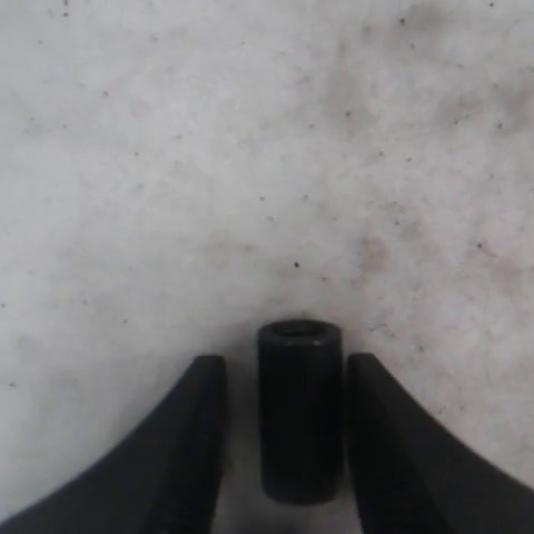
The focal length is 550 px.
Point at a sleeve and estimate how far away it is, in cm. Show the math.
Pixel: (300, 411)
Opposite edges: (299, 319), (302, 505)
Span in the image = √((302 − 299)² + (505 − 319)²) = 186 px
Real span ≈ 3.7 cm
Distance = focal length × real span / span in the image = 550 × 3.7 / 186 = 10.9 cm
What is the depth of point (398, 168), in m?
0.12
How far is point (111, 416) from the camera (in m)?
0.12
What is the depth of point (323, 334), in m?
0.11
